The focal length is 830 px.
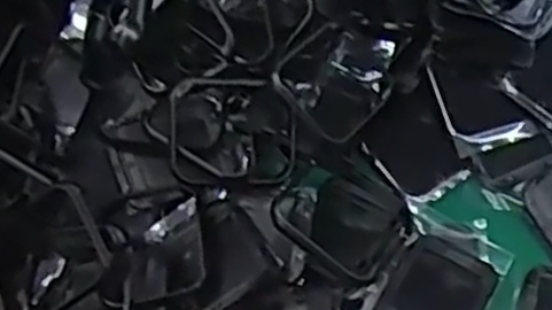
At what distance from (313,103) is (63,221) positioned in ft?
0.31

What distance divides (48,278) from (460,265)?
142 millimetres

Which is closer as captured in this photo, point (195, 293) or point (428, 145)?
point (195, 293)

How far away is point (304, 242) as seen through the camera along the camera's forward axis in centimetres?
27.9

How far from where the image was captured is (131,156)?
29.9cm

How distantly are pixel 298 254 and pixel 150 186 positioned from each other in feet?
0.19

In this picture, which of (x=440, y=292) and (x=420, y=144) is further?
(x=420, y=144)

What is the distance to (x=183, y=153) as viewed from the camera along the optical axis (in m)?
0.28

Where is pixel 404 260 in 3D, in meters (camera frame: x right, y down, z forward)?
(0.045, 0.037, 0.283)

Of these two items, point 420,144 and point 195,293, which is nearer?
point 195,293

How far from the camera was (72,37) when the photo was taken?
313mm

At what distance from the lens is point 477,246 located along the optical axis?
0.29 metres

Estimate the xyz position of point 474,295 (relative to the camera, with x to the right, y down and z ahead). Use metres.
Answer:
(0.068, 0.048, 0.276)

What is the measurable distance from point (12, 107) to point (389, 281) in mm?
135

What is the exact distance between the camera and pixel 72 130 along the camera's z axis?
0.30 m

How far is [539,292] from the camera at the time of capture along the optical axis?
0.28 m

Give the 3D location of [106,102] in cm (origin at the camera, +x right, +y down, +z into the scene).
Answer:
(-5.8, -1.7, 30.0)

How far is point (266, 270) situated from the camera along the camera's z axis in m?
0.27

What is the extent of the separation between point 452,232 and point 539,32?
0.251 ft

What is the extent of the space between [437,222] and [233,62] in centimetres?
9.0

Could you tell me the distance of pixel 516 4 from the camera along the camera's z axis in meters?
0.29
